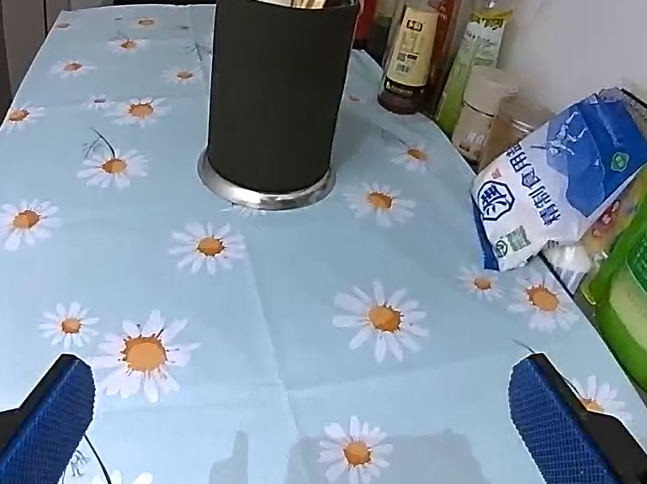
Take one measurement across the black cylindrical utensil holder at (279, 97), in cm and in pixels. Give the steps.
True size ≈ 10.1 cm
Edge pixels: (211, 85), (341, 103)
Apparent size = sqrt((341 - 211)^2 + (103 - 85)^2) = 131 px
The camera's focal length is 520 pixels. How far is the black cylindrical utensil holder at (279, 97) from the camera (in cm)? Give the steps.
Distance = focal length * true size / apparent size = 520 * 10.1 / 131 = 40.1 cm
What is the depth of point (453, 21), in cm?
53.8
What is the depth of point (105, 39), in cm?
67.2
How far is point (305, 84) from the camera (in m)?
0.36
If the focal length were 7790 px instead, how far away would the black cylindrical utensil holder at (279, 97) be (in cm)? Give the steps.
Distance = focal length * true size / apparent size = 7790 * 10.1 / 131 = 600.6 cm
